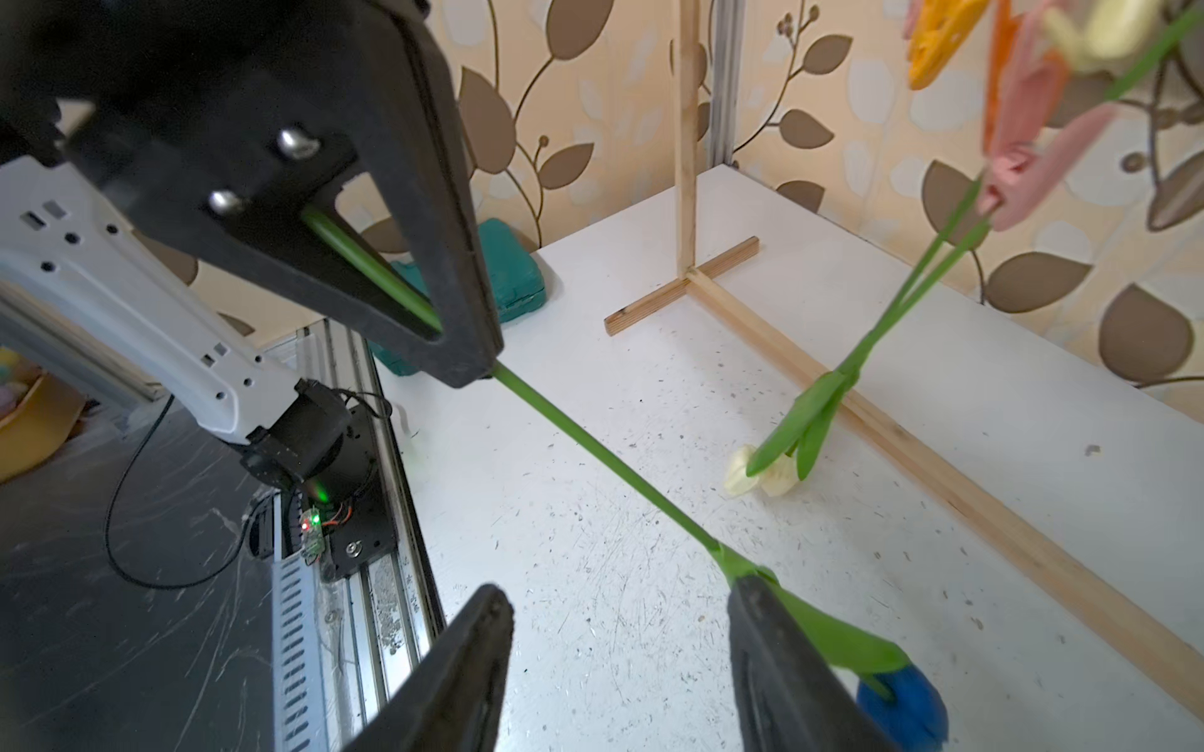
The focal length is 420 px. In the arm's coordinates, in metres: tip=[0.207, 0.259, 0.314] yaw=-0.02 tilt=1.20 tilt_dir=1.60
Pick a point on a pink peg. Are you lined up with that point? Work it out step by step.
Pink peg: pixel (1023, 168)
Going straight down, the gripper lands at: (662, 727)
Gap right in the image ≈ 0.164 m
Gap up in the image ≈ 0.143 m
Image right, in the arm's axes = (cos(yaw), sin(yaw)) = (cos(-0.02), sin(-0.02)) = (1.000, -0.020)
Image up, in the arm's axes = (-sin(yaw), cos(yaw)) = (0.020, 1.000)
Move = gap right · image right + gap up · image up = 0.164 · (1.000, -0.020) + 0.143 · (0.020, 1.000) = (0.167, 0.140) m
New position = tip + move = (0.207, 0.259) + (0.167, 0.140) = (0.374, 0.399) m
Distance to move = √(0.167² + 0.140²) = 0.218 m
Lined up (within 0.02 m)? 0.218 ≥ 0.02, so no
